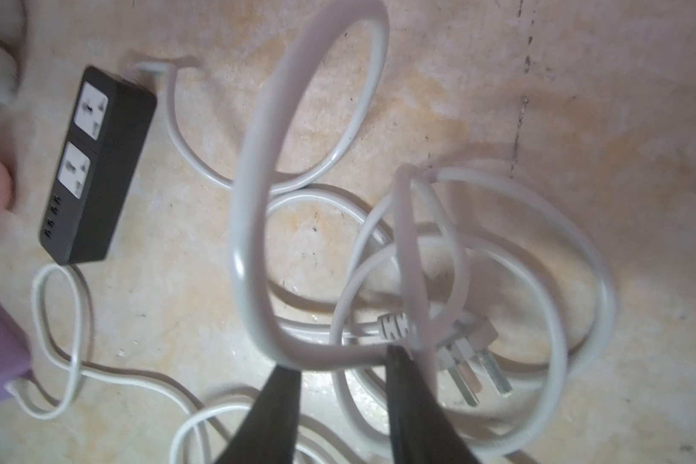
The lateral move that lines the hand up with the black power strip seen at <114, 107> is 181 millimeters to the left.
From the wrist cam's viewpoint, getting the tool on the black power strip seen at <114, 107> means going up.
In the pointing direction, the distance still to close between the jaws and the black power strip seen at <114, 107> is 173 millimeters.
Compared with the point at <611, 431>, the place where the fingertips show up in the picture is higher.
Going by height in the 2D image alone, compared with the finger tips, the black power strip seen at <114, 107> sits higher.
